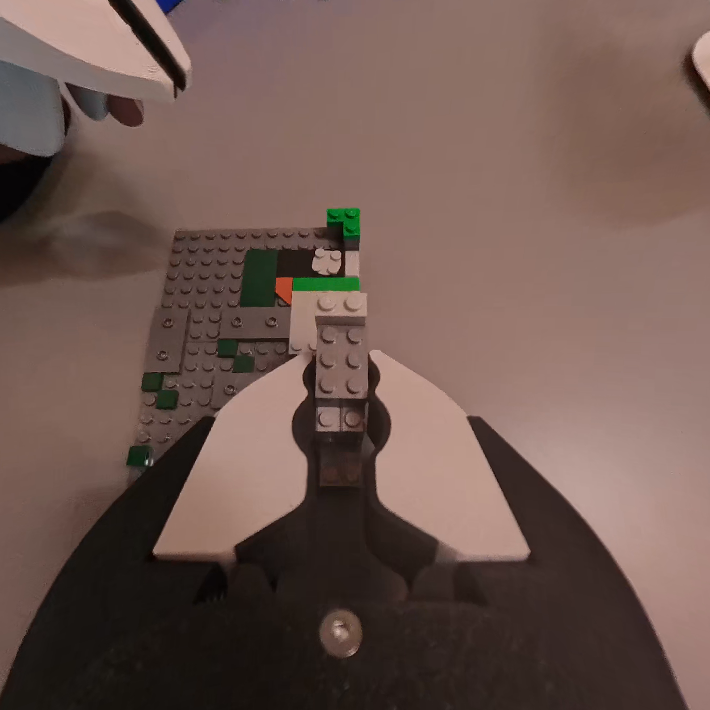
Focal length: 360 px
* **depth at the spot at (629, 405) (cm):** 15.7
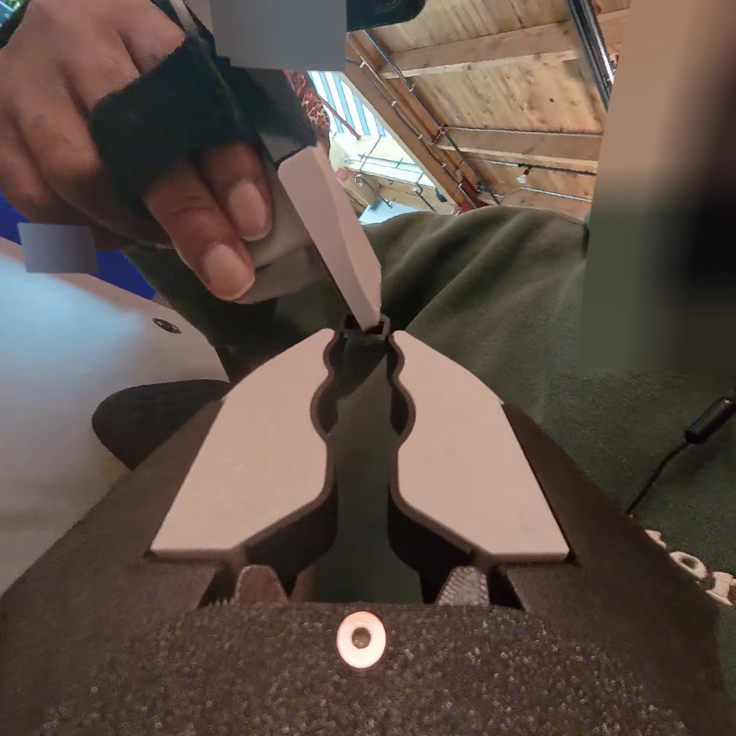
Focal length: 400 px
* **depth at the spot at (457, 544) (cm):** 6.5
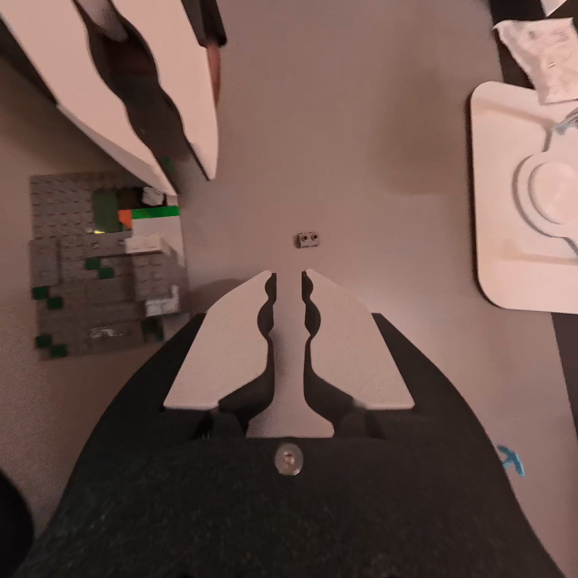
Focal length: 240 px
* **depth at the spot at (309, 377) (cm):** 7.5
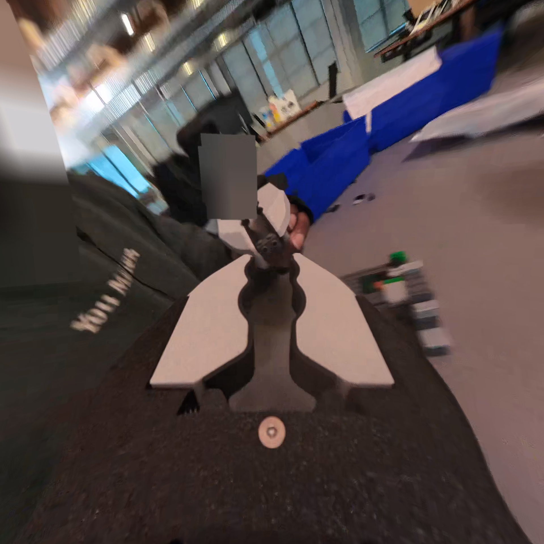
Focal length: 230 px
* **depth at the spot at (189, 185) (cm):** 130.7
